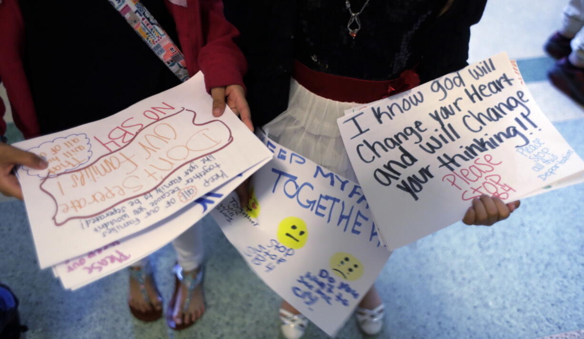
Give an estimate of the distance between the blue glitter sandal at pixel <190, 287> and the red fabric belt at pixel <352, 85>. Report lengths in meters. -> 0.603 m
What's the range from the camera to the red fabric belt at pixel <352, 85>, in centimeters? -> 77.3 cm
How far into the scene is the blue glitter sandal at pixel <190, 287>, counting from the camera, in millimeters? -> 1073 mm
